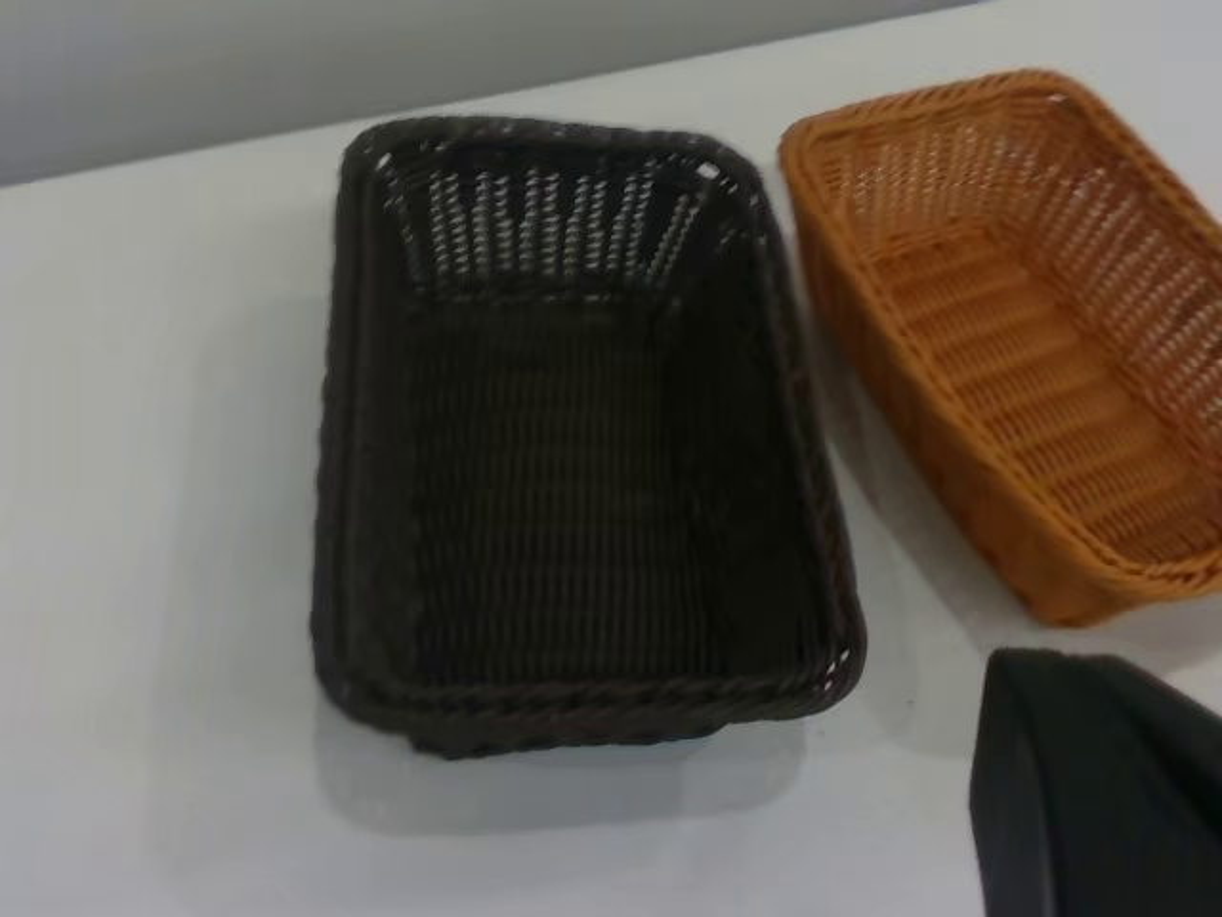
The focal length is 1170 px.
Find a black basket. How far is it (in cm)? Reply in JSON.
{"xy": [573, 430], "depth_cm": 58.0}
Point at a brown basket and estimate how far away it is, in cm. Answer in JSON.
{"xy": [1022, 327], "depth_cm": 65.7}
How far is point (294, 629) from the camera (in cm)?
51.4
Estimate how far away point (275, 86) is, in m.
0.74
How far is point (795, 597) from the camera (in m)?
0.47
